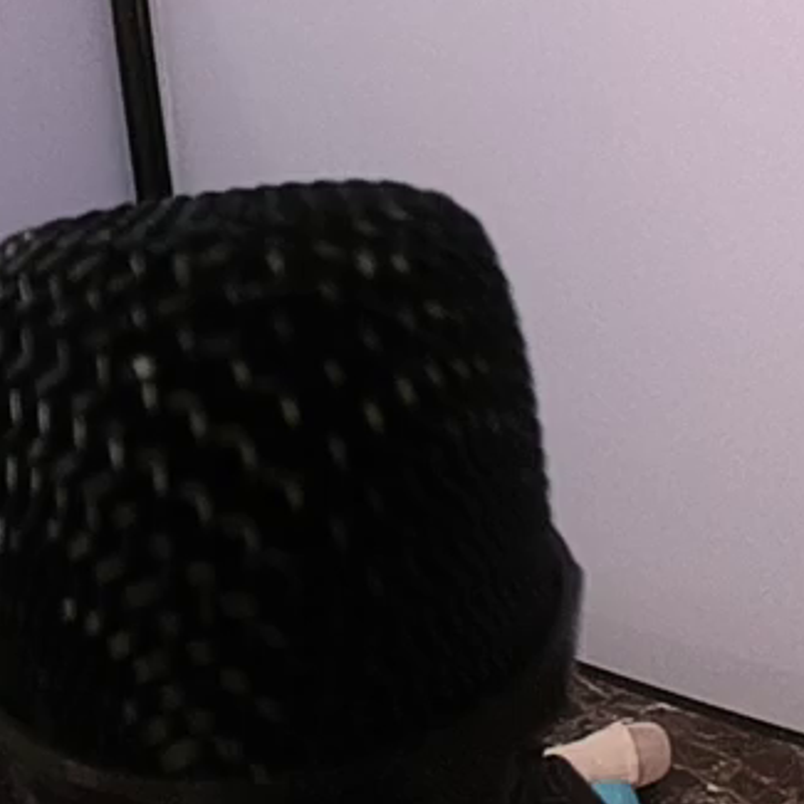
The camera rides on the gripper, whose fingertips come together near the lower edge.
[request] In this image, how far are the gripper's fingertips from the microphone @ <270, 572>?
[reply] 5.5 centimetres
